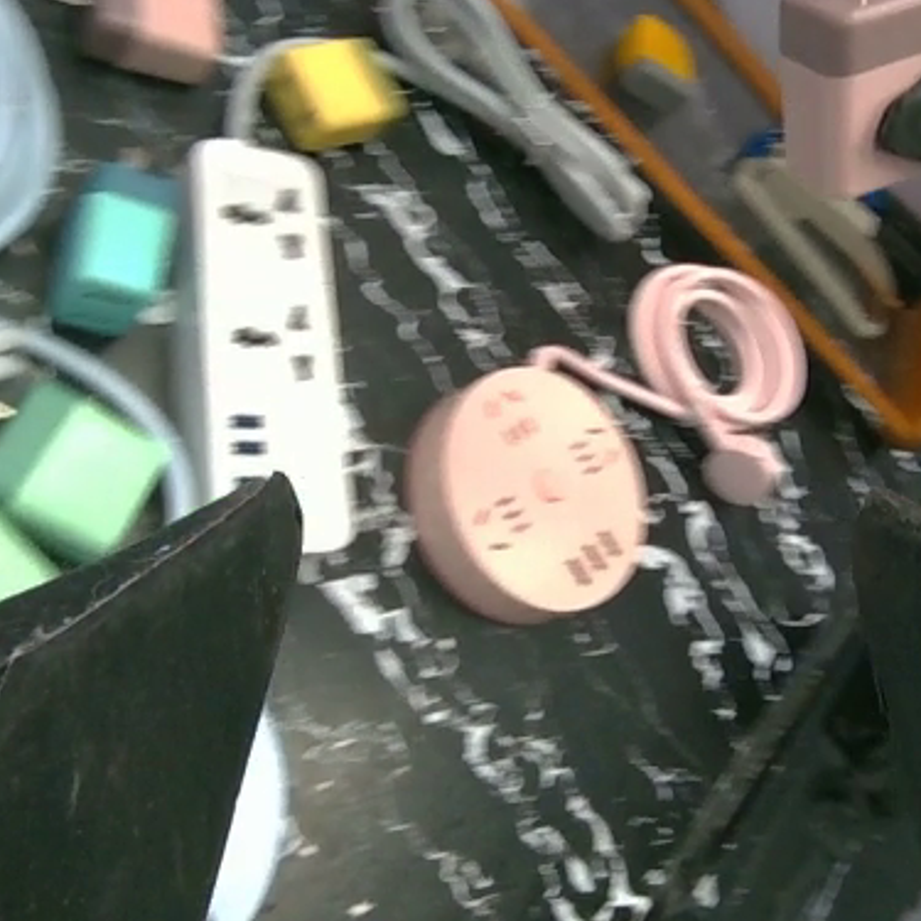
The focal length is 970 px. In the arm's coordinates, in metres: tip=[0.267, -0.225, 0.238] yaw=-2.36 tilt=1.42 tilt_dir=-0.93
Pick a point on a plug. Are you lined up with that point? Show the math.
Plug: pixel (863, 33)
Spot straight below the gripper: (91, 700)
Gap right in the image: about 0.041 m
Gap up in the image: about 0.101 m
Image right, in the arm's axes = (cos(yaw), sin(yaw)) = (cos(-2.36), sin(-2.36)) = (-0.710, -0.704)
Image up, in the arm's axes = (-sin(yaw), cos(yaw)) = (0.704, -0.710)
Move = gap right * image right + gap up * image up = 0.041 * (-0.710, -0.704) + 0.101 * (0.704, -0.710) = (0.042, -0.101) m
New position = tip + move = (0.267, -0.225) + (0.042, -0.101) = (0.309, -0.326) m
Distance to move = sqrt(0.042^2 + (-0.101)^2) = 0.109 m
Lined up (within 0.02 m)? 0.109 >= 0.02, so no
